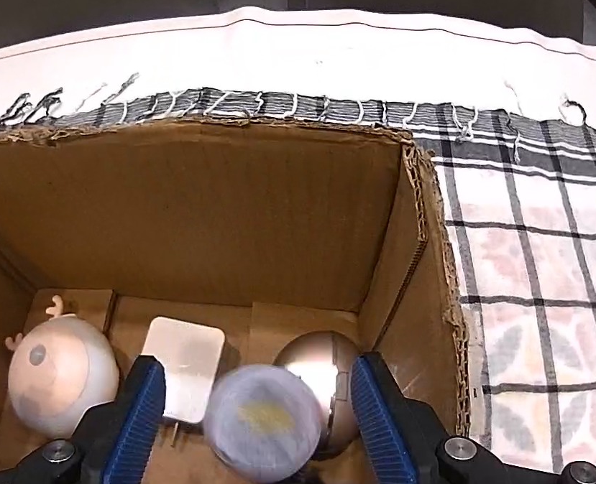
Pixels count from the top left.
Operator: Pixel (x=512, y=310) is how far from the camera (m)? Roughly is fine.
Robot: That's 0.27 m.
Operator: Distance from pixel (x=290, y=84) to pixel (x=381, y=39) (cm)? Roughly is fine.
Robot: Around 13 cm, point to point.
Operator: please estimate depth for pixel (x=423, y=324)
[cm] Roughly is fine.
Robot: I'd estimate 13 cm.
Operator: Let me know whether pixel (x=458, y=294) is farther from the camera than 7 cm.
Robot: Yes
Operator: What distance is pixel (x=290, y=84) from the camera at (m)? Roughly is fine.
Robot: Roughly 0.39 m from the viewpoint.
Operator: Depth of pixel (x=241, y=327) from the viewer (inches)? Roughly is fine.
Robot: 10 in or so.
